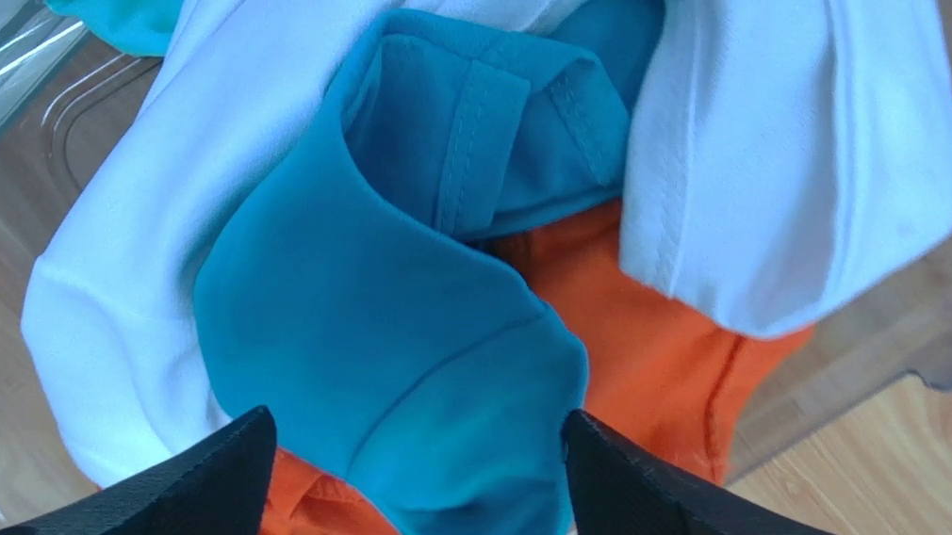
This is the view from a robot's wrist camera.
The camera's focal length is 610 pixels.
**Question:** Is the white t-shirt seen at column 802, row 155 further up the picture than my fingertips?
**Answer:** Yes.

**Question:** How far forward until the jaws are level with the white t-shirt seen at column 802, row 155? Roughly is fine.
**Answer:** 4 centimeters in the pointing direction.

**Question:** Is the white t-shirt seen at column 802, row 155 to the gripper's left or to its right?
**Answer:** Going by the photo, right.

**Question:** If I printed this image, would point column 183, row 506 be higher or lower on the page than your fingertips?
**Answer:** In the image, point column 183, row 506 appears lower than the fingertips.

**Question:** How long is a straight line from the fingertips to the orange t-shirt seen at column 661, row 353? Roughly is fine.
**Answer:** That's about 7 centimeters.

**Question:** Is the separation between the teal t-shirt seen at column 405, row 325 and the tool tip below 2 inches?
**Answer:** Yes.

